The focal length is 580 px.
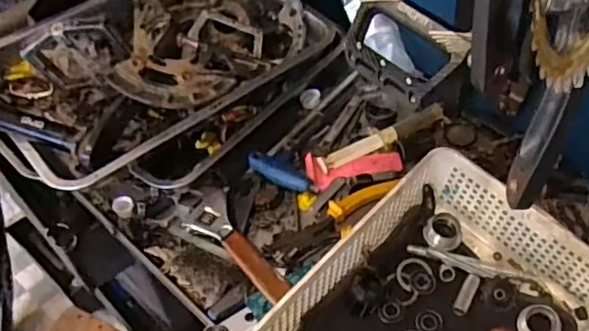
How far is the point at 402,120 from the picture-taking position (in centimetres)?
76.8

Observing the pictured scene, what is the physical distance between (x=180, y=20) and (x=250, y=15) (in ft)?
0.285

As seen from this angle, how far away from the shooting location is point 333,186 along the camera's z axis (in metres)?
0.705

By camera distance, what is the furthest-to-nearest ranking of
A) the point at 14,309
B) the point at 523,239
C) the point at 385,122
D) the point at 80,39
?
the point at 14,309
the point at 385,122
the point at 80,39
the point at 523,239

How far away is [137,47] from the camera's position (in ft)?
2.355

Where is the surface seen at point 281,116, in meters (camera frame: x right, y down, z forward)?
(-0.013, -0.063, 0.795)

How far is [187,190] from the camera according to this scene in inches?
28.68

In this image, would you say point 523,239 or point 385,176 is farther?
point 385,176

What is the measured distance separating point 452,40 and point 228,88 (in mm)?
391

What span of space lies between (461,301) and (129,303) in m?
0.953

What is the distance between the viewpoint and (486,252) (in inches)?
24.25

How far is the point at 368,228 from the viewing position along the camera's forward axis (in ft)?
1.824

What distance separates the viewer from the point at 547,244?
0.561 metres

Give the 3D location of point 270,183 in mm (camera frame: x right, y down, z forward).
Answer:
(-26, 24, 729)

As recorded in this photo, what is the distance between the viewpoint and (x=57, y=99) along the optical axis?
2.597 feet

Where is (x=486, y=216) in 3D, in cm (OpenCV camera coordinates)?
(21.0, 5.5, 60.2)

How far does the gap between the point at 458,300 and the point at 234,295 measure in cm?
23.6

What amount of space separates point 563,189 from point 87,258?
78.5 cm

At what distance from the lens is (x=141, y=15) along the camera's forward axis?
29.36 inches

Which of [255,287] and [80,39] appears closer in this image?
[255,287]

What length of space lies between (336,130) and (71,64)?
0.318 meters

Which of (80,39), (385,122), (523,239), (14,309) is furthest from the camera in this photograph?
(14,309)

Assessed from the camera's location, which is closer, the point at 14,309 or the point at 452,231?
the point at 452,231
